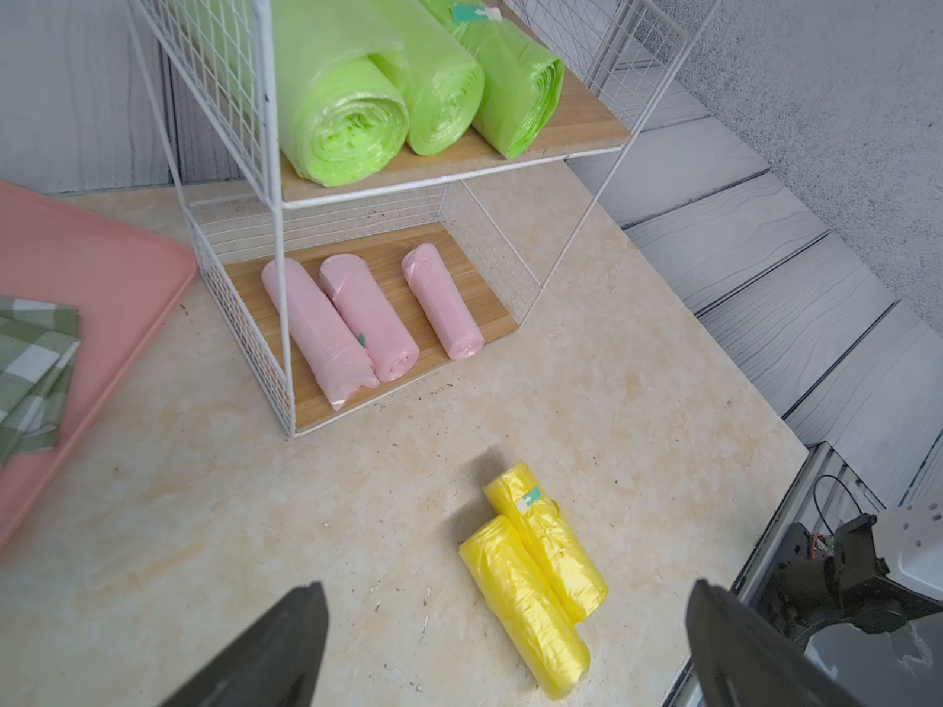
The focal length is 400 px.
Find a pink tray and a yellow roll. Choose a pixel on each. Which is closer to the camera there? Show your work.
Pink tray: at (132, 281), depth ~ 36.7 cm
Yellow roll: at (519, 597), depth ~ 32.6 cm
Comparison: 32.6 < 36.7
Closer: yellow roll
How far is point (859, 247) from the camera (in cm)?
57.7
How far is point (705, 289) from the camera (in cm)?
73.6
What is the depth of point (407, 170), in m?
0.212
